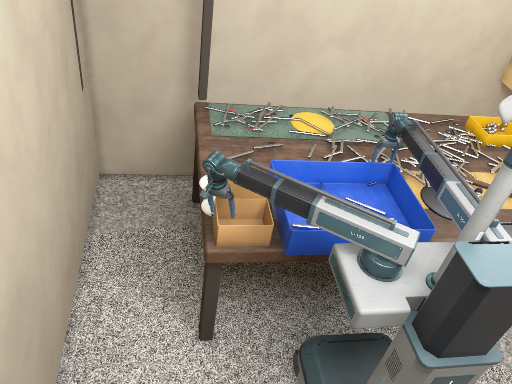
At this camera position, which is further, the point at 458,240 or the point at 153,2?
the point at 153,2

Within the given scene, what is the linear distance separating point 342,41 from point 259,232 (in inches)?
60.99

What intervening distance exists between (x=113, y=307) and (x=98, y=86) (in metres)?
1.313

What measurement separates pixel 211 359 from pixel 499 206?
59.81 inches

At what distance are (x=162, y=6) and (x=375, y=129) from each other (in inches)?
54.99

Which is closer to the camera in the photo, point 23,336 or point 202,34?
point 23,336

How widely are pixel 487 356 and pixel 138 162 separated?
2.412m

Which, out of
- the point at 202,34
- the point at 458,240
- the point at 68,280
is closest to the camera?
the point at 458,240

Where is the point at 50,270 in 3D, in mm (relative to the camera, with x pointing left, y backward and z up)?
(854, -1808, -326)

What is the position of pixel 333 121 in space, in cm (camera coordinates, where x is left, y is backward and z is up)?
(-46.6, -261.7, 42.4)

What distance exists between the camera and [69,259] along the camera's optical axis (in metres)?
2.154

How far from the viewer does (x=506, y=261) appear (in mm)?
1112

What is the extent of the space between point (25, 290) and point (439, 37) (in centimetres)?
266.6

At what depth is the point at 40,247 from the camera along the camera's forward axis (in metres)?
1.662

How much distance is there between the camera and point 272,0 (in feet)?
8.058

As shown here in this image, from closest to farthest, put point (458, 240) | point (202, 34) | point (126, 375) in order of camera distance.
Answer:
point (458, 240) < point (126, 375) < point (202, 34)

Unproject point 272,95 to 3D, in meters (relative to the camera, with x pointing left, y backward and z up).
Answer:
(-0.108, -2.846, 0.631)

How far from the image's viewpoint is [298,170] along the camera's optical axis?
204.3cm

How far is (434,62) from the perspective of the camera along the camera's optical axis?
112.55 inches

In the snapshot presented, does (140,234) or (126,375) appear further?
(140,234)

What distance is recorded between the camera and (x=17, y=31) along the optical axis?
54.50 inches

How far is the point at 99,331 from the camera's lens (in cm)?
215.2

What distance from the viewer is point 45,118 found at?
170.8cm
